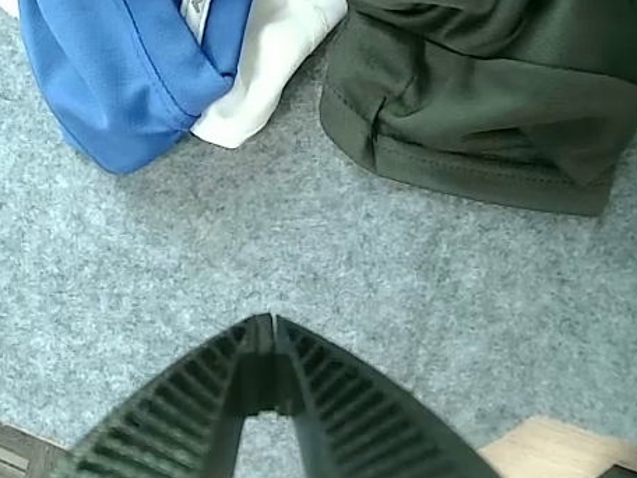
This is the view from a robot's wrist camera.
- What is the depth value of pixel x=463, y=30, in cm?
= 21.8
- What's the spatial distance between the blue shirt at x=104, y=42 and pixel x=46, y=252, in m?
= 0.116
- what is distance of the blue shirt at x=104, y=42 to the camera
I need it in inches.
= 8.7
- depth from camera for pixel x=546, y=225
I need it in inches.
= 9.3
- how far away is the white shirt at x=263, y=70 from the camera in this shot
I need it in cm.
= 23.4
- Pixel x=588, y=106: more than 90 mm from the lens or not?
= Yes
